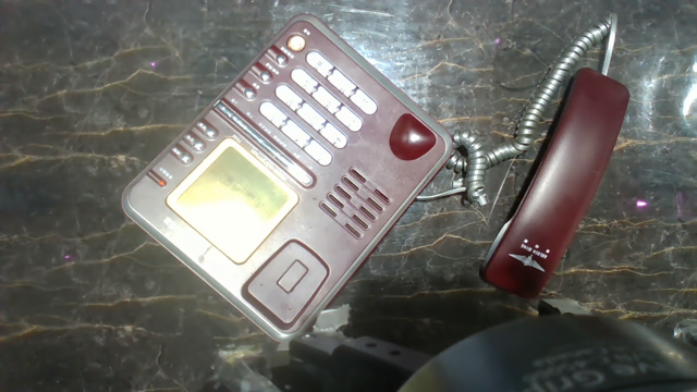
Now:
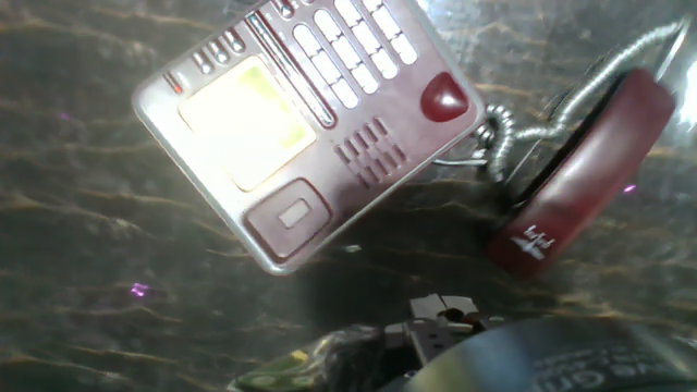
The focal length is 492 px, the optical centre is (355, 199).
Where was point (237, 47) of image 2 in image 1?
[211, 133]
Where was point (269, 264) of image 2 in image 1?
[276, 331]
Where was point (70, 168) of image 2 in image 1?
[72, 284]
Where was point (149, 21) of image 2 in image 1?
[128, 133]
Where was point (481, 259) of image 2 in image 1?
[488, 285]
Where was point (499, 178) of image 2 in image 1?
[482, 201]
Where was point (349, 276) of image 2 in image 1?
[362, 332]
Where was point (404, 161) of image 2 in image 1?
[388, 203]
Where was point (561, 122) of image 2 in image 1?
[526, 136]
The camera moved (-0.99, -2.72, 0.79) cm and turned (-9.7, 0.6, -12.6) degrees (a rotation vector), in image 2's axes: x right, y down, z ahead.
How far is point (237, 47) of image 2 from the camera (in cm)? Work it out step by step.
In image 1: (211, 133)
Lens distortion: small
Corrected for the turn = (211, 133) rotated by (9.7, -0.6, 12.6) degrees = (227, 13)
Parallax in y = 13 - 47 = -34 px
Pixels from centre = 13 - 199 = -186 px
Depth = (focal length * move down - pixels from centre * move ahead) / parallax = (492 * (-2.72) - (-186) * 0.79) / (-34) = (-1338.24 - (-146.94)) / (-34) = -1191.3 / (-34) = 35.0 cm
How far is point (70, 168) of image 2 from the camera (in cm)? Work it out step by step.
In image 1: (72, 284)
Lens distortion: small
Corrected for the turn = (72, 284) rotated by (9.7, -0.6, 12.6) degrees = (64, 137)
Parallax in y = 137 - 168 = -31 px
Pixels from centre = 137 - 199 = -62 px
Depth = (focal length * move down - pixels from centre * move ahead) / parallax = (492 * (-2.72) - (-62) * 0.79) / (-31) = (-1338.24 - (-48.98)) / (-31) = -1289.26 / (-31) = 41.6 cm
